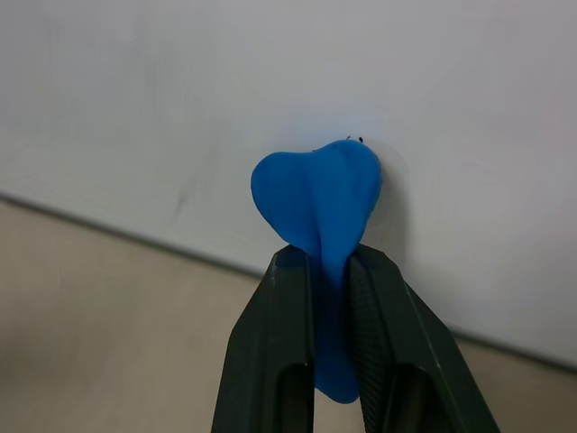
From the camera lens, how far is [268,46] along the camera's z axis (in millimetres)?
89

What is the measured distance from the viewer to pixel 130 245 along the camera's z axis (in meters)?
0.155

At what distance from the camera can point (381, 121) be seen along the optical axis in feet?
0.305

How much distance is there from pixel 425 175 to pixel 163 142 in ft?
0.268

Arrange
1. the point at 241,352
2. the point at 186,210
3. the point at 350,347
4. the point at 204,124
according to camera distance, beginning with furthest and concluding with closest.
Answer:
the point at 186,210, the point at 204,124, the point at 350,347, the point at 241,352

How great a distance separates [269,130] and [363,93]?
0.029m

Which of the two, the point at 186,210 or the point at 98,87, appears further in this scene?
the point at 186,210

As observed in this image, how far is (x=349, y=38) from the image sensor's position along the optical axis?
8.3cm

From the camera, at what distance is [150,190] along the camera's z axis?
0.434 ft

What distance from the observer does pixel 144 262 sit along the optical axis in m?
0.152

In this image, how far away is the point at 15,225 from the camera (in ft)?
0.520

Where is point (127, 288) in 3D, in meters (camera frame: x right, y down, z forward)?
(-0.065, 0.030, 0.148)

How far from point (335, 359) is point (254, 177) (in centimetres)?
5.0

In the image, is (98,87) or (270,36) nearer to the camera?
(270,36)

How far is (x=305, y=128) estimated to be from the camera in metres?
0.100

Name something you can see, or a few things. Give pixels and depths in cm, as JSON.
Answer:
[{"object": "blue eraser", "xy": [317, 194], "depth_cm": 9.2}]

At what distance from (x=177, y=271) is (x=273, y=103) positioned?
3.41 inches

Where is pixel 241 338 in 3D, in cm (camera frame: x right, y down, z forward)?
(-0.8, 2.3, 6.6)
